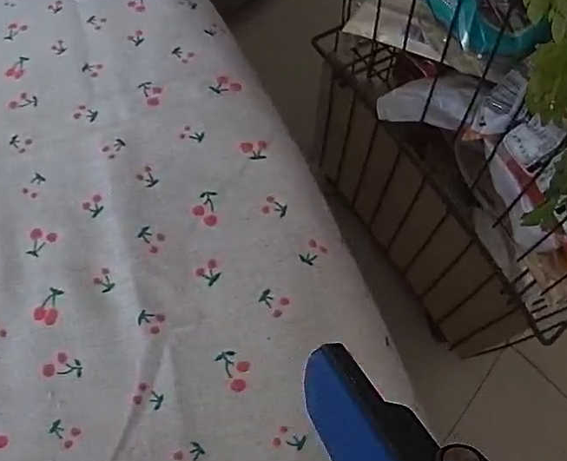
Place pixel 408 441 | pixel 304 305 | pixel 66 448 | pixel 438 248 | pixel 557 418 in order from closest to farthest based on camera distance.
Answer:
pixel 408 441 < pixel 66 448 < pixel 304 305 < pixel 438 248 < pixel 557 418

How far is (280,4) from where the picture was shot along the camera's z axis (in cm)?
72.4

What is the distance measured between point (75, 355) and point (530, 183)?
26.7 centimetres

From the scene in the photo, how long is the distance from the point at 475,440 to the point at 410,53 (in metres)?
0.390

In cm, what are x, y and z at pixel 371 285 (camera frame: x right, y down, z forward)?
(9.4, 5.7, 56.1)

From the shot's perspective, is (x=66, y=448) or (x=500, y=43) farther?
(x=500, y=43)

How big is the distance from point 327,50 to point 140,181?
25.1 cm

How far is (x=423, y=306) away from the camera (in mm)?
560

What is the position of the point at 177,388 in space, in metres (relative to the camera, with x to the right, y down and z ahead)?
(-0.041, 0.065, 0.209)

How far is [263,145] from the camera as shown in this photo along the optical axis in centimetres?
26.5

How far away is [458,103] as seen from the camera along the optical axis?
332mm

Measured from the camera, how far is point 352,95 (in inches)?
16.88

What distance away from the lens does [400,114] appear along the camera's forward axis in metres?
0.380

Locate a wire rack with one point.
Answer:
[425, 155]

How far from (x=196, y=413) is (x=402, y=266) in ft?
1.129

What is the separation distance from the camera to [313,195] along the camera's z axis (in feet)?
0.842

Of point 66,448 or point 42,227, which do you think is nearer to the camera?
point 66,448

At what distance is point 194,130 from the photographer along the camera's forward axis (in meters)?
0.264
